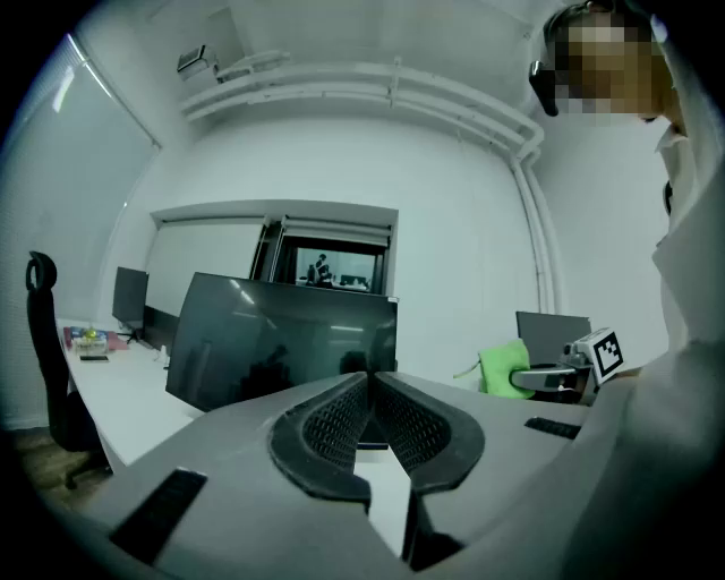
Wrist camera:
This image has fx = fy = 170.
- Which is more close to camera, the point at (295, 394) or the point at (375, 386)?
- The point at (295, 394).
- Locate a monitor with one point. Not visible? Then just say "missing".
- (284, 341)
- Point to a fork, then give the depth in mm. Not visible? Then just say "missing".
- missing
